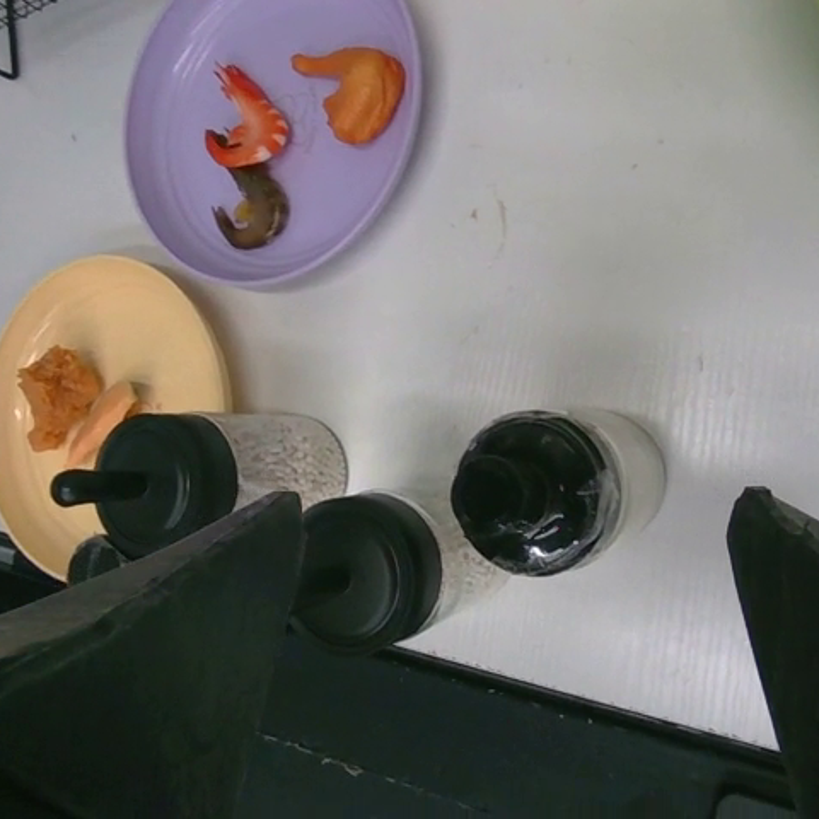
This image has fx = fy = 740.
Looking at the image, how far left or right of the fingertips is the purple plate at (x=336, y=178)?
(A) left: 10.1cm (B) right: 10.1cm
(A) left: 10.1cm
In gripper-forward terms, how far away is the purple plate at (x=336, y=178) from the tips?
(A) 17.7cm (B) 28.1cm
(B) 28.1cm
